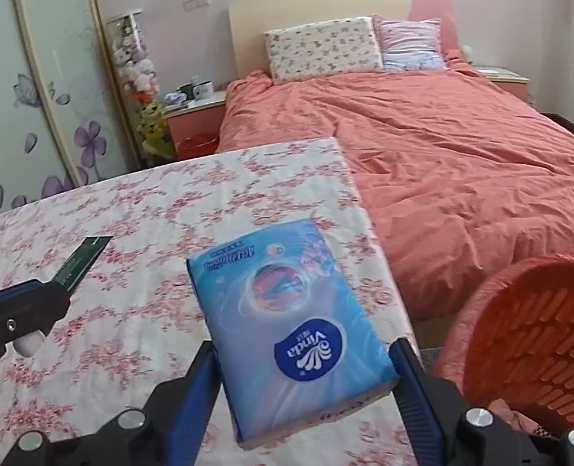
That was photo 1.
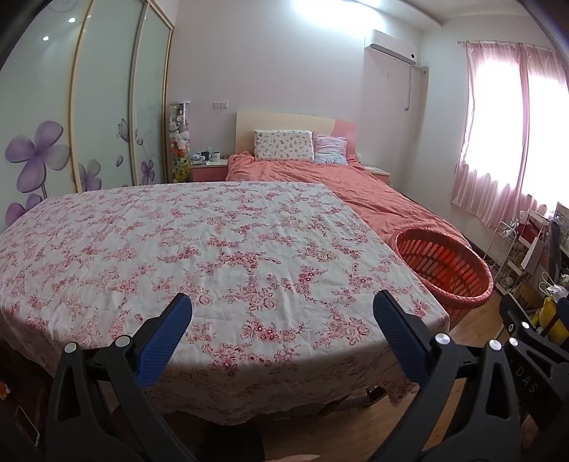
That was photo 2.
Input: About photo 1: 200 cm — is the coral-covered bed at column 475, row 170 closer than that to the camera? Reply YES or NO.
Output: YES
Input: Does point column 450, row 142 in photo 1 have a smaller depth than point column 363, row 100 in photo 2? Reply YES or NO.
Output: YES
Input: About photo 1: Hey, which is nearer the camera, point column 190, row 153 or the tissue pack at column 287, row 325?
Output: the tissue pack at column 287, row 325
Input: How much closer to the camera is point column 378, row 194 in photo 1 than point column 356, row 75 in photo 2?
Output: 141.1 cm
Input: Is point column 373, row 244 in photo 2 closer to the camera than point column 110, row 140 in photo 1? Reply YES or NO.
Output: YES
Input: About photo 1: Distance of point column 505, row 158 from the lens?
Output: 96.5 cm
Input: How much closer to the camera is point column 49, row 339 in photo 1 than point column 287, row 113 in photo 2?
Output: 210.7 cm
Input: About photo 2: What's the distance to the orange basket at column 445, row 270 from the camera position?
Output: 47.9 cm
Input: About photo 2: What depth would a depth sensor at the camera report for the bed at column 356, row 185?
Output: 176.2 cm
